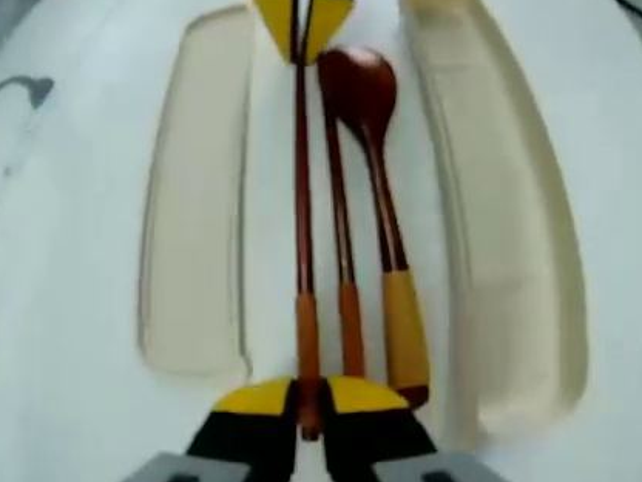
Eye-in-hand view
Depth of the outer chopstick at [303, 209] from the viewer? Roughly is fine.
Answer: I'd estimate 14 cm.
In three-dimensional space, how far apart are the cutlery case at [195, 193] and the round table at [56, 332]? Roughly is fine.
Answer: 13 cm
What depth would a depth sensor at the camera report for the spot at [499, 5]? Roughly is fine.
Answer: Its depth is about 16 cm.
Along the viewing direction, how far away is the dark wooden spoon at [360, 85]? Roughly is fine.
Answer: 14 cm, roughly.
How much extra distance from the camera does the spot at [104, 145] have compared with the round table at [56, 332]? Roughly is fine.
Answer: It's 3 cm farther away.
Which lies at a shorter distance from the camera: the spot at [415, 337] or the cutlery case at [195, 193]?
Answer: The spot at [415, 337] is closer.
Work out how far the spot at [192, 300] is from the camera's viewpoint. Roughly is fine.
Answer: That's 14 cm.
